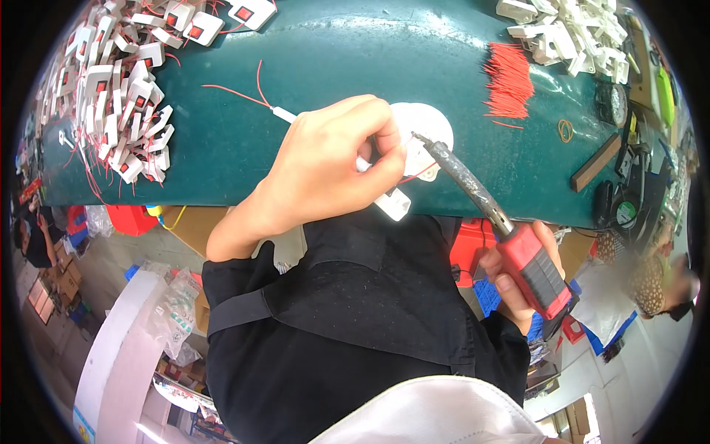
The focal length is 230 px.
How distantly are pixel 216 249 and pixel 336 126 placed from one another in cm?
22.8

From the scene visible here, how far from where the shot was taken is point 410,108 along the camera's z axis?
0.17 meters

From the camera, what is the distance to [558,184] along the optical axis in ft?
0.86

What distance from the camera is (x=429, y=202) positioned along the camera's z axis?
0.936 ft

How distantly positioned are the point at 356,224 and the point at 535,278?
290 millimetres

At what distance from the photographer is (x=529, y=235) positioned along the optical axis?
12.4cm

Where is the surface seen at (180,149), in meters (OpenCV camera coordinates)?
(-0.252, -0.104, 0.234)

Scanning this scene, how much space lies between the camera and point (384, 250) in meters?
0.32

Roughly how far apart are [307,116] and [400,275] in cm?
21.2

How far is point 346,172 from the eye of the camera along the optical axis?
0.454ft

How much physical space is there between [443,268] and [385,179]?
0.20m

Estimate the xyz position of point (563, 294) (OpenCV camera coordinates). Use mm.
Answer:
(156, 55, 113)

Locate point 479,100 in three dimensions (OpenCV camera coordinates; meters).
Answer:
(0.144, -0.145, 0.213)

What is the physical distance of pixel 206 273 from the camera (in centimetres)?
25.1

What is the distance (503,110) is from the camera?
0.702ft

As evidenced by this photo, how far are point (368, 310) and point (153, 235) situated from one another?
1763 mm

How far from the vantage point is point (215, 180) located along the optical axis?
0.26m

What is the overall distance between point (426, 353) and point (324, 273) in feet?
0.47
